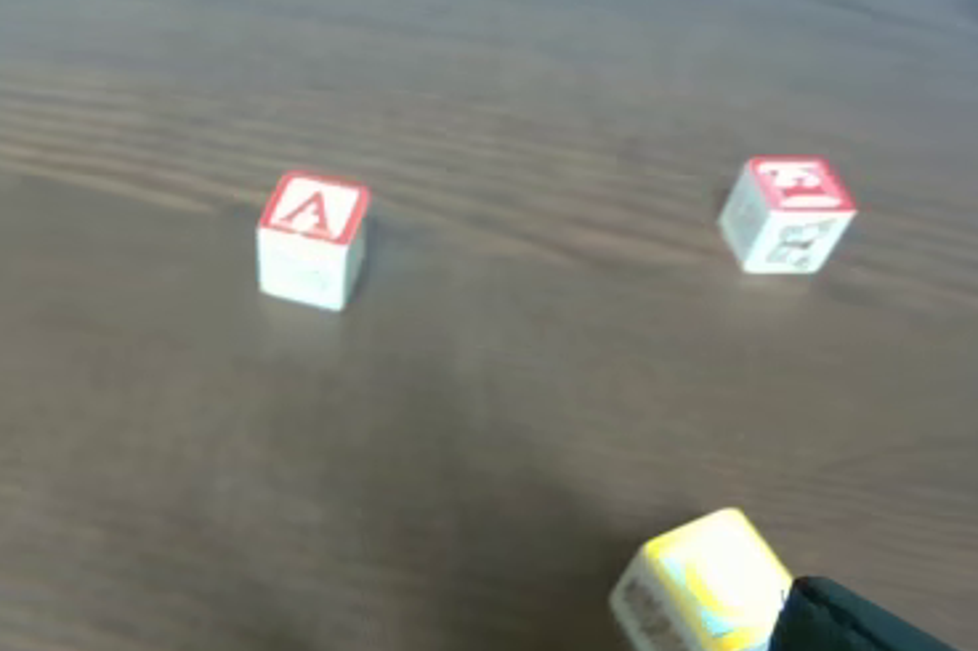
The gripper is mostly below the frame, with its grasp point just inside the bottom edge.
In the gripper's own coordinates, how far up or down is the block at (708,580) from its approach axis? down: 7.2 cm
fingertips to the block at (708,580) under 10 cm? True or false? false
